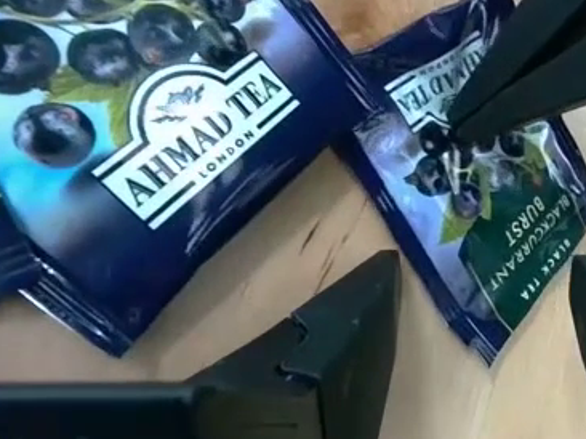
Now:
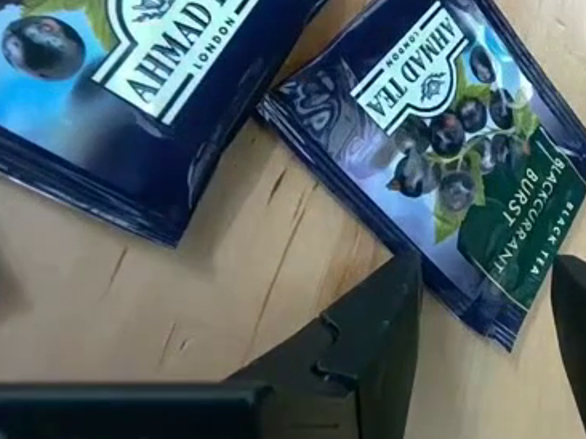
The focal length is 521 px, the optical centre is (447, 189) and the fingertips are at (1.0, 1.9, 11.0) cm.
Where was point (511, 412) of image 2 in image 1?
[489, 426]
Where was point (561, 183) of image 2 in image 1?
[563, 219]
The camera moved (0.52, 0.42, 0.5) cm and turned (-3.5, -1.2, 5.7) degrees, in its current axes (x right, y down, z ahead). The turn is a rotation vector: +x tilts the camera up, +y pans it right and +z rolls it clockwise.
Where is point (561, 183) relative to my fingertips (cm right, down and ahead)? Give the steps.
In image 1: (563, 219)
Lens distortion: small
Corrected for the turn = (563, 219) rotated by (3.5, 1.2, -5.7) degrees = (575, 175)
Shift in x = 575 - 561 = 14 px
Pixels from centre = 575 - 447 = 128 px
Depth = (focal length * move right - pixels from centre * move ahead) / shift = (521 * 0.52 - 128 * 0.5) / 14 = (270.92 - 64) / 14 = 206.92 / 14 = 14.8 cm
Right of the camera = (x - centre x) * depth / focal length = (561 - 447) * 14.8 / 521 = 3.2 cm
Down from the camera = (y - centre y) * depth / focal length = (183 - 189) * 14.8 / 521 = -0.2 cm
Offset = (right, down, depth) - fingertips = (3.2, -0.2, 14.8) - (1.0, 1.9, 11.0) = (2.2, -2.1, 3.8) cm
Would the fingertips close on that exact spot? no
